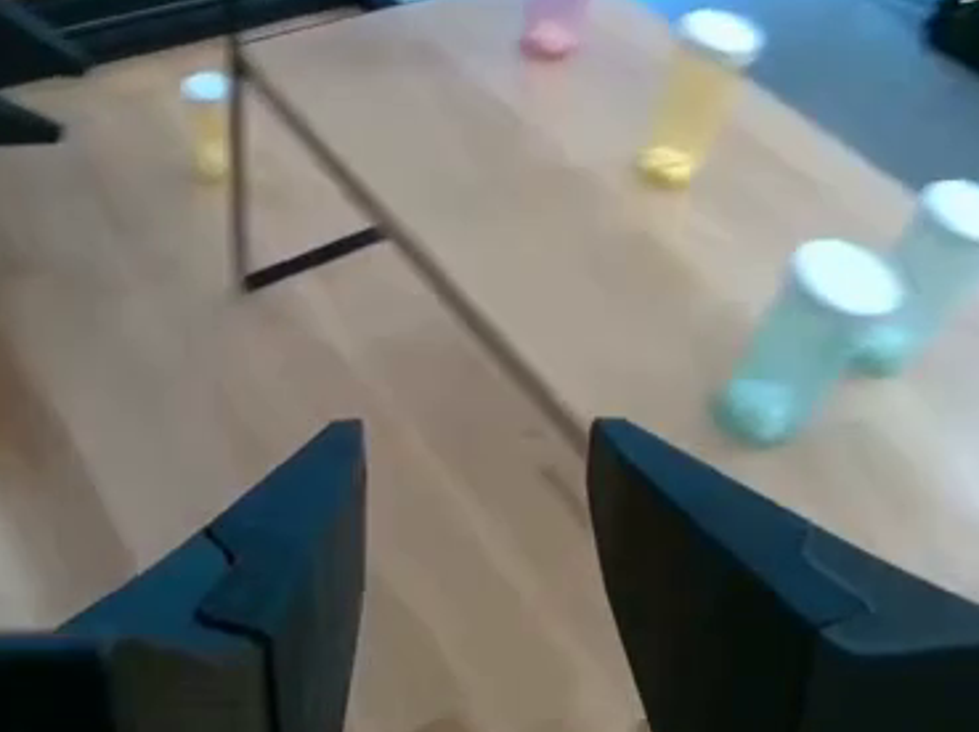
Operator: Could a parallel gripper set to 1 cm close around the white cap seen at (845, 274)? Write 1 for yes and 0 for no.
Robot: 0
Operator: What depth would a depth sensor at the camera report for the white cap seen at (845, 274)? Answer in a sentence.
Robot: In camera coordinates, the white cap seen at (845, 274) has a depth of 21.5 cm.
